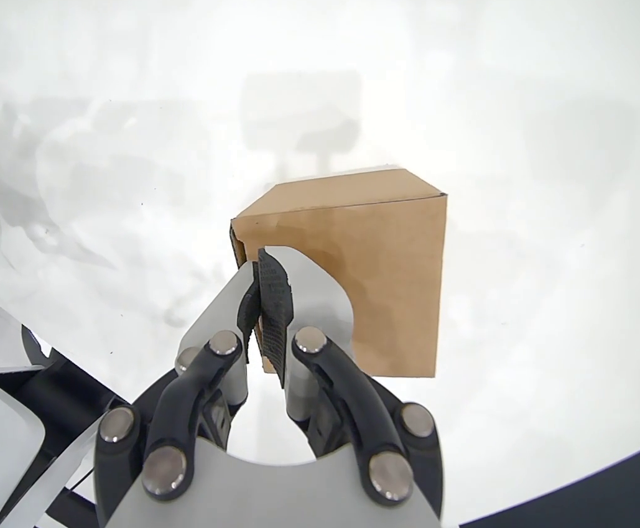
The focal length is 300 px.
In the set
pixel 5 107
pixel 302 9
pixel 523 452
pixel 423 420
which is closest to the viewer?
pixel 423 420

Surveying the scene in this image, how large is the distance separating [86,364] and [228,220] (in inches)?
9.37

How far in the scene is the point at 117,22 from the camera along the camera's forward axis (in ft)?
0.517

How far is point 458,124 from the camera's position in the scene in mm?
169

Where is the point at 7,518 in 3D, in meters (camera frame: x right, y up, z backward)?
(-0.343, -0.284, -0.251)

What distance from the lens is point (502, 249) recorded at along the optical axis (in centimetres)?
19.6

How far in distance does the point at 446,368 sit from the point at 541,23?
220 millimetres

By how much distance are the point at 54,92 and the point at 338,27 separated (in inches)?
7.55

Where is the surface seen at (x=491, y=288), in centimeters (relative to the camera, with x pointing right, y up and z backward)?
(11.3, -1.6, -20.7)

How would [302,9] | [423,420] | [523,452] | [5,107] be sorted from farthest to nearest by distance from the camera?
[523,452] → [5,107] → [302,9] → [423,420]

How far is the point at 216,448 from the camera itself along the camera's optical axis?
58 millimetres

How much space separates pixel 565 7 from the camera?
0.143 m

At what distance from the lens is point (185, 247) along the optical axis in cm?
21.5

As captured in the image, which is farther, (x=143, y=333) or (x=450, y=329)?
(x=143, y=333)

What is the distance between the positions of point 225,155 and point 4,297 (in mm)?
287

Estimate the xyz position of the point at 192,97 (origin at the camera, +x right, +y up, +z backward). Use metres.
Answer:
(-0.079, 0.102, -0.173)

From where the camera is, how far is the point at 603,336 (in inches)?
8.38

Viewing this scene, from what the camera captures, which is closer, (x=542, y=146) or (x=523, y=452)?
(x=542, y=146)

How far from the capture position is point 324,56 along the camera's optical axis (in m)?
0.161

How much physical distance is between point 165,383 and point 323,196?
0.097 m

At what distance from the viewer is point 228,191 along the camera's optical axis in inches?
7.68

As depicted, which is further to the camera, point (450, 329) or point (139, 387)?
point (139, 387)

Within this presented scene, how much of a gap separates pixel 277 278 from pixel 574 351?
23.7 centimetres
